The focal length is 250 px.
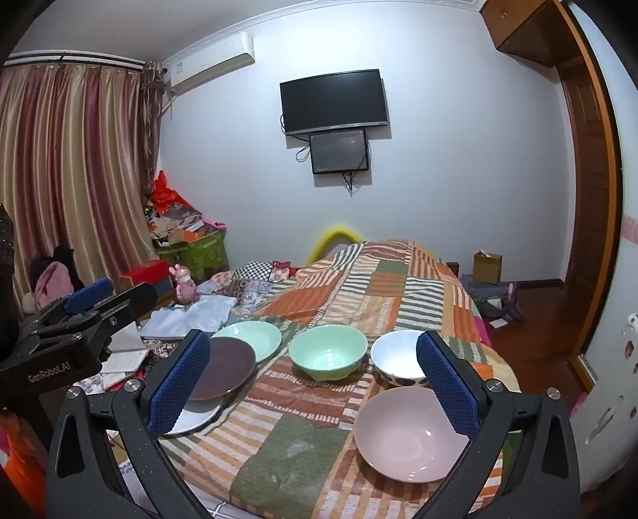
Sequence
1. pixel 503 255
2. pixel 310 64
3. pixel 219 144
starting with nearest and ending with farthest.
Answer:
pixel 310 64 < pixel 503 255 < pixel 219 144

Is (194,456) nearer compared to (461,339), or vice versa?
(194,456)

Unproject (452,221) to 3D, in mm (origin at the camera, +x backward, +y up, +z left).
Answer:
(-1576, 318, -1032)

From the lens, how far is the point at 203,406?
0.357 meters

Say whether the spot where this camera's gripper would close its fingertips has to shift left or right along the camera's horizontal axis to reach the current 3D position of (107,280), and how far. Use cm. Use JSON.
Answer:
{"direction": "left", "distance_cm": 20.6}

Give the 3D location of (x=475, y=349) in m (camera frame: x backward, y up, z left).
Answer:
(-0.418, -0.179, -0.349)

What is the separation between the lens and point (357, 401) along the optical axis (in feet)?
1.100

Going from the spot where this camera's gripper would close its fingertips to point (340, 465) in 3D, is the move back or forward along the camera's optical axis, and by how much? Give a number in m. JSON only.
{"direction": "forward", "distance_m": 0.100}

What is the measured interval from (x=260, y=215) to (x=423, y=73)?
67.43 inches

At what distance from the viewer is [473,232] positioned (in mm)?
1555

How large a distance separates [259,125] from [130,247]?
4.553 ft

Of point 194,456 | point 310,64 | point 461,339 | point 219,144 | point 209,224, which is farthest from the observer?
point 209,224

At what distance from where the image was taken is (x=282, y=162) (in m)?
1.743

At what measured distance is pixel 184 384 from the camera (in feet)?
0.251

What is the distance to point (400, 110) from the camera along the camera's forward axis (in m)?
1.396

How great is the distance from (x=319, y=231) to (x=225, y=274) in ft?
2.622

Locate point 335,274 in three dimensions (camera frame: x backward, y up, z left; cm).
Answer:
(-84.7, -3.1, -8.1)

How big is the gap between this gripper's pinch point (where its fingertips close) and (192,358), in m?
0.065

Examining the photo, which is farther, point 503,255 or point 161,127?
point 161,127

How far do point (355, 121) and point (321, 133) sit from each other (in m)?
0.253

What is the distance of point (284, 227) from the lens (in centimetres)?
192.2

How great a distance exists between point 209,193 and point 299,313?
5.719 feet

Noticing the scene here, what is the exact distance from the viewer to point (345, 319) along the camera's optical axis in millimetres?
636

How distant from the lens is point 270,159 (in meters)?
1.755

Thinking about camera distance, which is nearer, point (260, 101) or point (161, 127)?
point (260, 101)

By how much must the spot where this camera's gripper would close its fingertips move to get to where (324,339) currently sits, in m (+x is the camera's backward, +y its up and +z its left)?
(-0.364, -0.116, -0.026)

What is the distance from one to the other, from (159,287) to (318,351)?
109.8 cm
